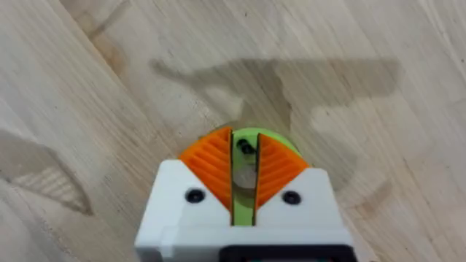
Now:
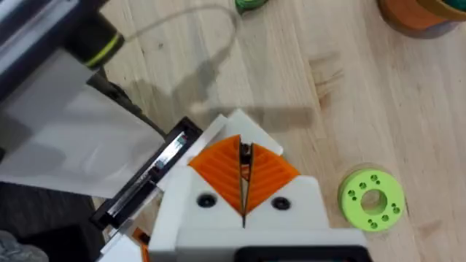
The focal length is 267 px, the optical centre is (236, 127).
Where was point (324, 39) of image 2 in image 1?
out of view
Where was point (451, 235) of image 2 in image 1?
[416, 199]
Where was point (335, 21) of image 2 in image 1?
out of view
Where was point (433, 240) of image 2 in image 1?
[389, 218]
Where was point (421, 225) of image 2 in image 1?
[360, 201]
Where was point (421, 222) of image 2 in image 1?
[357, 196]
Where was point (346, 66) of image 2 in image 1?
out of view
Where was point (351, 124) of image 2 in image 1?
[178, 80]
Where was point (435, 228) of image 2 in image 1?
[385, 197]
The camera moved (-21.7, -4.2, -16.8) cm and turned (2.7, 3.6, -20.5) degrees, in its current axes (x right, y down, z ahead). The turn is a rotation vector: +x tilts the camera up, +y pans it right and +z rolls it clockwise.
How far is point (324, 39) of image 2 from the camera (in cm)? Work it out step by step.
Match in image 1: out of view, so can't triangulate
Depth by eye ≈ 38.5 cm
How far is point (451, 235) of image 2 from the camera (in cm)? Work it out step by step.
Match in image 1: (416, 199)
Lens distortion: small
Corrected for the turn = (416, 199) rotated by (-2.7, -3.6, 20.5) degrees = (358, 265)
Disparity in x = 358 - 451 = -93 px
Pixels from centre = 358 - 236 = 122 px
Depth = (focal length * move right - pixels from centre * move ahead) / disparity = (267 * (-21.7) - 122 * (-16.8)) / (-93) = (-5793.9 - (-2049.6)) / (-93) = -3744.3 / (-93) = 40.3 cm
